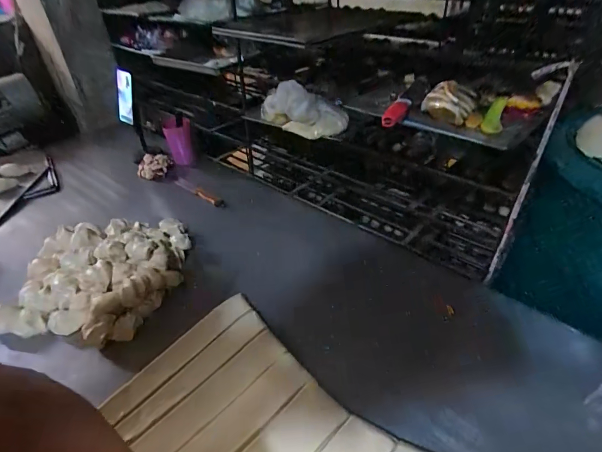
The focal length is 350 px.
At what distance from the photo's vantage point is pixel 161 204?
1042 millimetres

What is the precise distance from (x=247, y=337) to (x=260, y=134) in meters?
0.600

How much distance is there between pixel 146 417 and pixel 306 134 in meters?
0.666

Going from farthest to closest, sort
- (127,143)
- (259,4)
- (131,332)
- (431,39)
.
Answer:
(127,143) → (431,39) → (259,4) → (131,332)

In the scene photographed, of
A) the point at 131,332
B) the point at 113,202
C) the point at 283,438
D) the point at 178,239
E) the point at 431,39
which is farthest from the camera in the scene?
the point at 431,39

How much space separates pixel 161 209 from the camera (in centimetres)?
103.8

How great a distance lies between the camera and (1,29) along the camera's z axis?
1185 millimetres

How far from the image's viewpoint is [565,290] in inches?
25.31

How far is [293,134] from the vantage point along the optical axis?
2.897 ft

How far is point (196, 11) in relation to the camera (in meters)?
0.977

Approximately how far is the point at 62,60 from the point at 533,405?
173.8cm

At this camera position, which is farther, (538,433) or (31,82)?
(31,82)

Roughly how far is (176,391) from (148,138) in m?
1.201

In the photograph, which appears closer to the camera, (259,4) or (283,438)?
(283,438)

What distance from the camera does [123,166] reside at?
1.134 m

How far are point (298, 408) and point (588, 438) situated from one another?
1.354 ft

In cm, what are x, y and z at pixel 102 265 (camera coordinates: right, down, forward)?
(-39.9, 8.0, 70.4)

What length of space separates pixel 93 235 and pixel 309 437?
0.618 metres

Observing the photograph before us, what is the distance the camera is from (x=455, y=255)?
1078 millimetres

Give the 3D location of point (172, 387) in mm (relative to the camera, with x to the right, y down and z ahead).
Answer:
(-206, 258, 559)

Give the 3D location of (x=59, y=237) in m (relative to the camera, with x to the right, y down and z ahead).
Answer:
(-0.551, 0.026, 0.799)

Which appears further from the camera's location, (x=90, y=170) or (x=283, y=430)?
(x=90, y=170)

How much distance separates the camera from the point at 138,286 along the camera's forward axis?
2.211 feet
